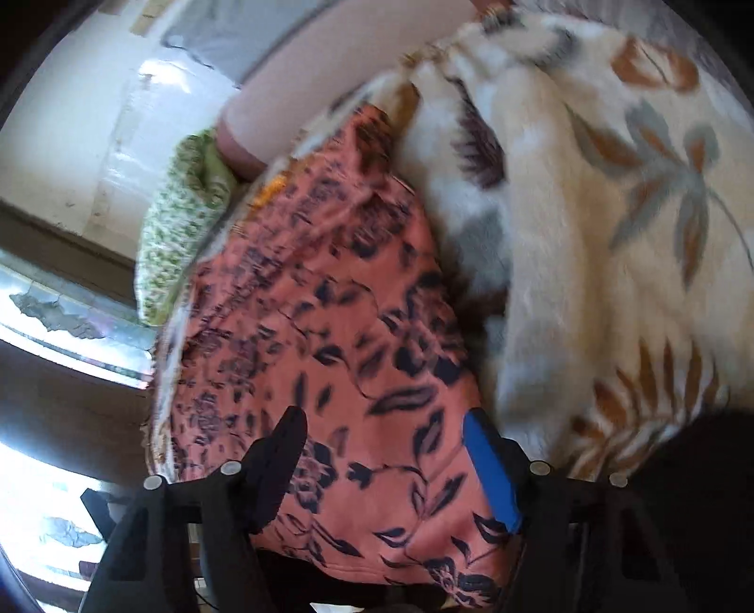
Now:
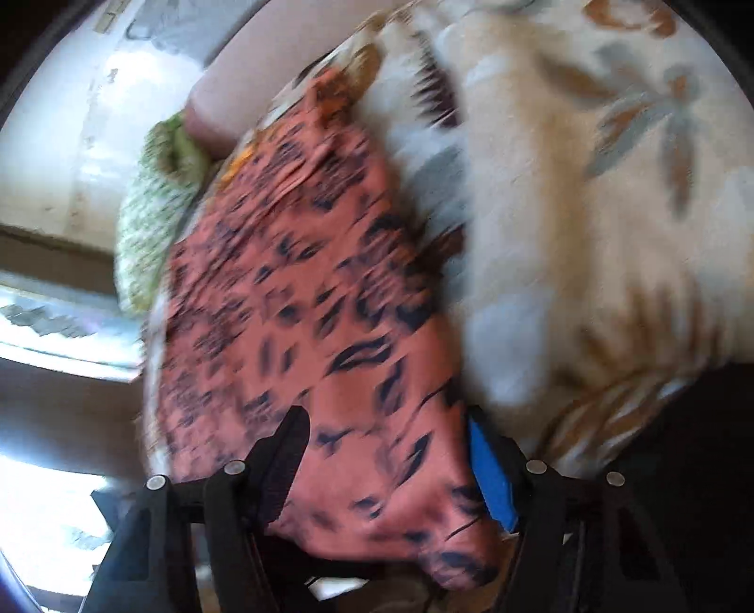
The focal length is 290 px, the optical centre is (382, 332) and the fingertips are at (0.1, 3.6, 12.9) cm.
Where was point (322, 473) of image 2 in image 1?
[350, 504]
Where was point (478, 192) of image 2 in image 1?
[515, 258]
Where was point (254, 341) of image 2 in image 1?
[287, 375]
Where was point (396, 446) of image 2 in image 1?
[428, 485]
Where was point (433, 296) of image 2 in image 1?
[470, 355]
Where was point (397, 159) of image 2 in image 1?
[438, 213]
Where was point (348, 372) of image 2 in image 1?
[385, 416]
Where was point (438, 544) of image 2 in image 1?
[460, 569]
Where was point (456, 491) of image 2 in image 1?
[481, 523]
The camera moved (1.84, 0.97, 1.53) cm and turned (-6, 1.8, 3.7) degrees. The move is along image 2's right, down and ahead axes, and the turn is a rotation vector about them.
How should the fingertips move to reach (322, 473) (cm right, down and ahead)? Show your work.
Match in image 1: (350, 504)
Lens distortion: too large to triangulate
Estimated depth ≈ 16.6 cm
Right of the camera ≈ -3.8 cm
Down from the camera ≈ 8.9 cm
Offset = (right, down, depth) - fingertips = (-3.8, 8.9, 16.6) - (0.1, 3.6, 12.9) = (-3.9, 5.3, 3.7) cm
Between the fingers? no
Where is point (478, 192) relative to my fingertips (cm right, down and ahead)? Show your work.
Match in image 1: (515, 258)
Lens distortion: too large to triangulate
Estimated depth ≈ 13.0 cm
Right of the camera ≈ 4.9 cm
Down from the camera ≈ -7.1 cm
Offset = (right, down, depth) - fingertips = (4.9, -7.1, 13.0) - (0.1, 3.6, 12.9) = (4.8, -10.7, 0.1) cm
Between the fingers? no
